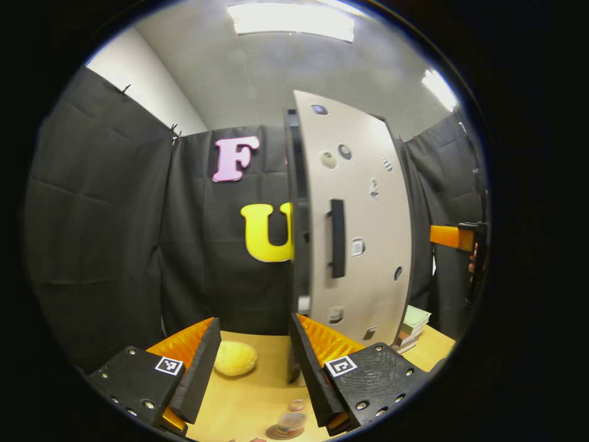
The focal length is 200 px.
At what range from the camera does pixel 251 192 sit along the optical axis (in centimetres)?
98.9

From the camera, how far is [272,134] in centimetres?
110.7

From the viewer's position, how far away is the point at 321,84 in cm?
184.3

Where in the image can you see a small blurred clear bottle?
(290, 420)

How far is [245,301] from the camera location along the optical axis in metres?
0.873

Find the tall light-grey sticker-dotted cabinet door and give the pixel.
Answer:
[358,227]

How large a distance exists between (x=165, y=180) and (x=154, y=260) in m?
0.595

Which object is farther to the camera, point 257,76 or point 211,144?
point 257,76

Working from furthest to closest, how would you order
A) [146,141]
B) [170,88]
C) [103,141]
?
[170,88] → [146,141] → [103,141]

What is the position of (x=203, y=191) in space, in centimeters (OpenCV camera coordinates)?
(-50.3, -18.9, 99.3)

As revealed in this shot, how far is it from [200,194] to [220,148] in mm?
359

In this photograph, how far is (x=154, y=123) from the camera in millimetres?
962

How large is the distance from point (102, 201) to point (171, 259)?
0.532 m

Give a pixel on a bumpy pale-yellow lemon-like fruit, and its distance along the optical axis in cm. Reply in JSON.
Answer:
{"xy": [235, 358], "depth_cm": 47.5}

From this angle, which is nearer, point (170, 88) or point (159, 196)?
point (159, 196)

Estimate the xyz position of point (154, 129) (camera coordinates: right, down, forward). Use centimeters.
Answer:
(-94.6, -76.3, 96.8)

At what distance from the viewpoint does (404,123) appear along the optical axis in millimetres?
2298

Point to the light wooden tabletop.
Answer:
(250, 399)

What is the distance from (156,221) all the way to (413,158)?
1.906 meters

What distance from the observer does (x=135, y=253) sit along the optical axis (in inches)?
29.78

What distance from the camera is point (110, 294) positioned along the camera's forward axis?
0.534 metres
